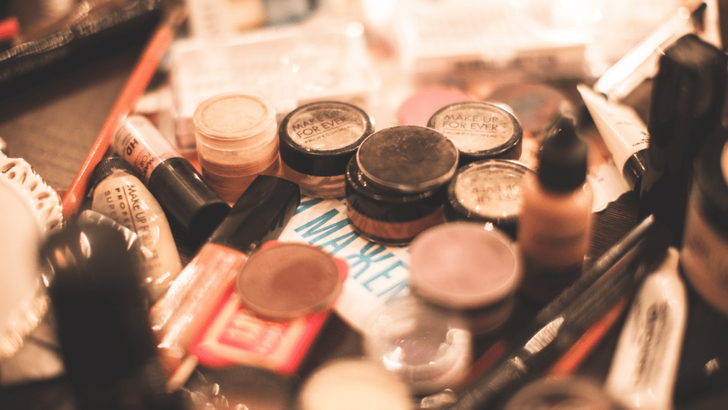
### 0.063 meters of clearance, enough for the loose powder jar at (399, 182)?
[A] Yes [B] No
A

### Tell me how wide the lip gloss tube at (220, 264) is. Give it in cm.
1.5 centimeters.

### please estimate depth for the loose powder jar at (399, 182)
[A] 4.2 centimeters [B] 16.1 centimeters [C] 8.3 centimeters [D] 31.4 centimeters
D

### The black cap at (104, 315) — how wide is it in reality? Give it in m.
0.027 meters.

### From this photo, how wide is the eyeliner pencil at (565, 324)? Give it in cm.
1.0 centimeters.

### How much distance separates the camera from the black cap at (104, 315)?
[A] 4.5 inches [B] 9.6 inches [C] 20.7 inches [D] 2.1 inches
B

